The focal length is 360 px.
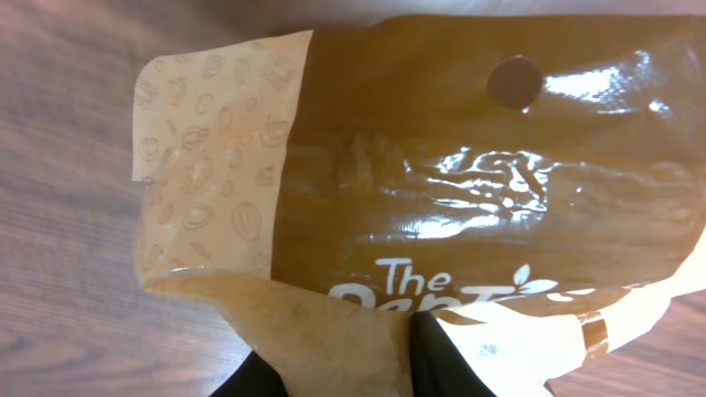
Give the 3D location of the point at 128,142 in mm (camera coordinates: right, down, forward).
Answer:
(-80, -20, 127)

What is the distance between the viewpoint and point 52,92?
11.7cm

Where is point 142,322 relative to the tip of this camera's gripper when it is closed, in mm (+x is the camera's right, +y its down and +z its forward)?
(-98, 24, 72)

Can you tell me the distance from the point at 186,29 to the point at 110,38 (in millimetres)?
24

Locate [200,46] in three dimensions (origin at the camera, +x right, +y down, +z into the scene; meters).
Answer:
(-0.049, -0.049, 0.113)

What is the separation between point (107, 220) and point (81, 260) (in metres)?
0.026

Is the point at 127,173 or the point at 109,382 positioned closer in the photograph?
the point at 127,173

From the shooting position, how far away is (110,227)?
0.142m

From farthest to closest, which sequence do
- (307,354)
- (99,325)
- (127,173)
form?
(99,325) → (127,173) → (307,354)

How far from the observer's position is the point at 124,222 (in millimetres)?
141

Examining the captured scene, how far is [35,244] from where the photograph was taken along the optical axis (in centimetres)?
14.4

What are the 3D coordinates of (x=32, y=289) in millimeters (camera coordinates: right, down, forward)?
(-140, 39, 154)

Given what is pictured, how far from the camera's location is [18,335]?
16.6 cm

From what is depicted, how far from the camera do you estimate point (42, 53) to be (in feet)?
0.366

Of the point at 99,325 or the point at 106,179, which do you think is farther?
the point at 99,325

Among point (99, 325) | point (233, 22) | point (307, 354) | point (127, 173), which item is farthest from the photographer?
point (99, 325)

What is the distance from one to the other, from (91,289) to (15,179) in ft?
0.179

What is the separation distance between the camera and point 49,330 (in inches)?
6.53

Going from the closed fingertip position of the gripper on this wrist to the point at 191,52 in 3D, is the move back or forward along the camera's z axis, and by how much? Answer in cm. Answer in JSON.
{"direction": "forward", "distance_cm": 1.8}

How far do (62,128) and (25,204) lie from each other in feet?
0.125

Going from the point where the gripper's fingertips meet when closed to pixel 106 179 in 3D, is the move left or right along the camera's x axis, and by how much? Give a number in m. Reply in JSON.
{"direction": "left", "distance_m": 0.091}

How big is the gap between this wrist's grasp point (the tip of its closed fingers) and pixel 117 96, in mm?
106

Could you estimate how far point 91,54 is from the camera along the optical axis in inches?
4.43

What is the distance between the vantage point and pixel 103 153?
0.420ft

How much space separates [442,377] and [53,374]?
214 mm

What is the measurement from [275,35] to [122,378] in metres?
0.188
